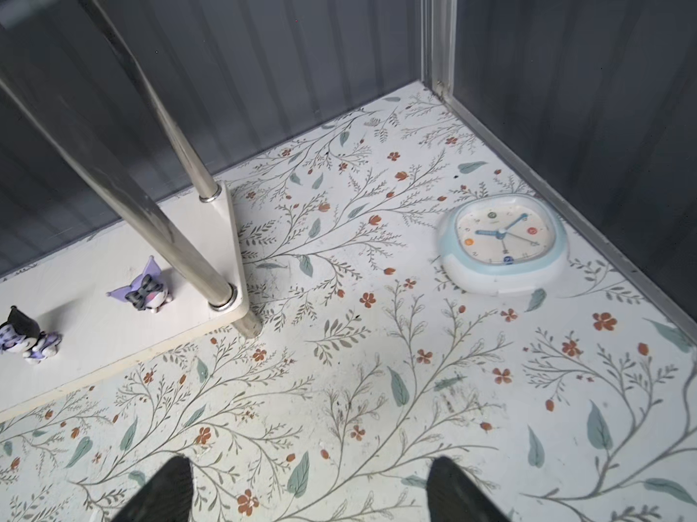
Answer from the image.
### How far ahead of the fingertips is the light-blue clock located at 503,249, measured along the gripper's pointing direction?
Approximately 21.8 cm.

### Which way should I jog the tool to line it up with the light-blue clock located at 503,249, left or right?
I'm going with right.

